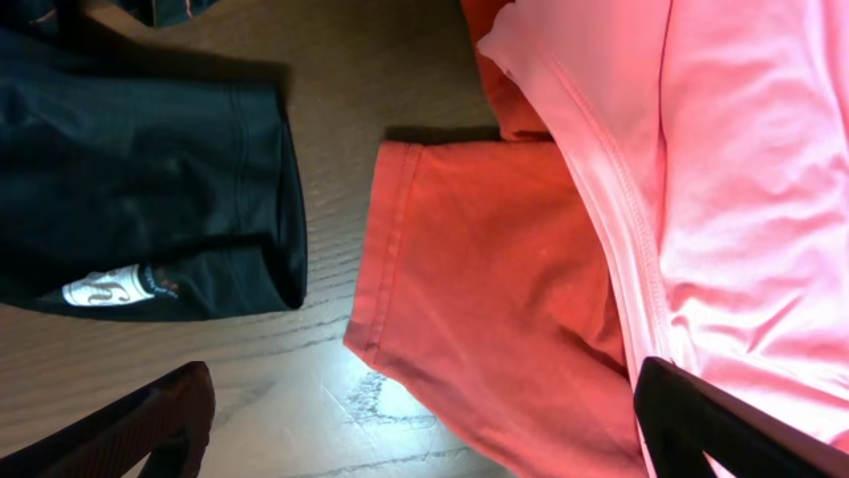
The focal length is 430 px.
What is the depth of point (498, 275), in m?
0.205
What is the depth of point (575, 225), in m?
0.200
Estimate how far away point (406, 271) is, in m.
0.213
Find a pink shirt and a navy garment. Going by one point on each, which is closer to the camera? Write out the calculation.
Pink shirt: pixel (685, 92), depth: about 18.9 cm
Navy garment: pixel (154, 227), depth: about 21.5 cm
Depths: 18.9 < 21.5
Closer: pink shirt
